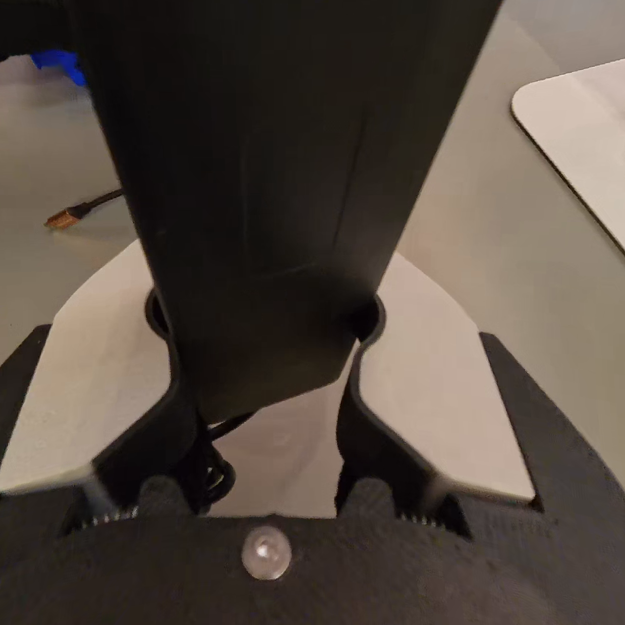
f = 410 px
Prompt: distance from camera to the point at [568, 363]?
[a] 0.246 m
[b] 0.153 m
[c] 0.641 m
[d] 0.397 m
Response: a

Prompt: Looking at this photo, is the point at [444, 462] or the point at [610, 206] farther from where the picture was taken?
[a] the point at [610, 206]
[b] the point at [444, 462]
Response: a

Prompt: What's the range from the camera to the point at [174, 235]?
[a] 0.031 m
[b] 0.060 m
Response: b

Prompt: Depth reading at the point at [475, 370]?
[a] 0.038 m
[b] 0.057 m
[c] 0.085 m
Response: c

Prompt: Taking depth into account, what's the distance between the point at [174, 235] and the point at [444, 462]?
[a] 0.409 m
[b] 0.210 m
[c] 0.107 m
[d] 0.055 m
Response: d

Prompt: Please report the distance between the lens and the point at [483, 86].
[a] 0.118 m
[b] 0.196 m
[c] 0.326 m
Response: c

Prompt: From the camera, how far is the point at [503, 365]?
[a] 0.022 m
[b] 0.087 m
[c] 0.043 m
Response: b

